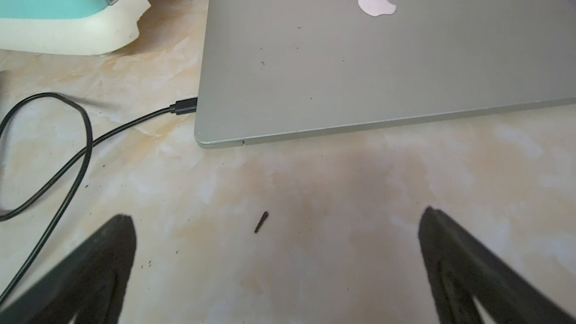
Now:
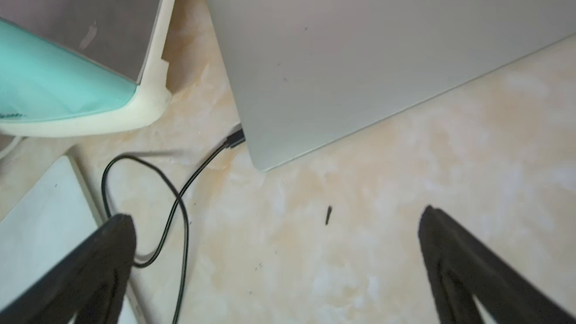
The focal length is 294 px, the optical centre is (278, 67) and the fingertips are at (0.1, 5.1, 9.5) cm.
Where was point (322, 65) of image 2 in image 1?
[304, 64]
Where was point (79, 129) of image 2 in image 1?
[22, 37]
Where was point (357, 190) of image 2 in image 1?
[306, 202]
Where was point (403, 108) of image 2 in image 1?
[380, 121]
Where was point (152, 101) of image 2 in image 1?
[117, 27]
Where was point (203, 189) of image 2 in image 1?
[122, 152]
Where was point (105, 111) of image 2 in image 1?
[63, 18]
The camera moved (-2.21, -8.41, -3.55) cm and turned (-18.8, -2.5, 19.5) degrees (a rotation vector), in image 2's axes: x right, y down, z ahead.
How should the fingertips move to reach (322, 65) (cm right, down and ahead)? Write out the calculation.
In image 1: (304, 64)
Lens distortion: small
Corrected for the turn = (304, 64) rotated by (18.8, 2.5, -19.5) degrees = (299, -46)
Parallax in y = -46 - 65 = -111 px
Pixels from centre = -46 - 67 = -113 px
Depth = (focal length * move down - pixels from centre * move ahead) / parallax = (294 * (-8.41) - (-113) * (-3.55)) / (-111) = (-2472.54 - 401.15) / (-111) = -2873.69 / (-111) = 25.9 cm
Right of the camera = (x - centre x) * depth / focal length = (322 - 278) * 25.9 / 294 = 3.9 cm
Down from the camera = (y - centre y) * depth / focal length = (65 - 67) * 25.9 / 294 = -0.2 cm
From the fingertips = (right, down, depth) - fingertips = (3.9, -0.2, 25.9) - (0.1, 5.1, 9.5) = (3.8, -5.3, 16.4) cm
Between the fingers? no
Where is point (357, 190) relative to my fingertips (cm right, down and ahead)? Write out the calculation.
In image 1: (306, 202)
Lens distortion: small
Corrected for the turn = (306, 202) rotated by (18.8, 2.5, -19.5) degrees = (341, 82)
Parallax in y = 82 - 190 = -108 px
Pixels from centre = 82 - 67 = 15 px
Depth = (focal length * move down - pixels from centre * move ahead) / parallax = (294 * (-8.41) - 15 * (-3.55)) / (-108) = (-2472.54 - (-53.25)) / (-108) = -2419.29 / (-108) = 22.4 cm
Right of the camera ~ 6.0 cm
Down from the camera ~ 8.7 cm
From the fingertips = (right, down, depth) - fingertips = (6.0, 8.7, 22.4) - (0.1, 5.1, 9.5) = (5.9, 3.6, 12.9) cm
Between the fingers? no
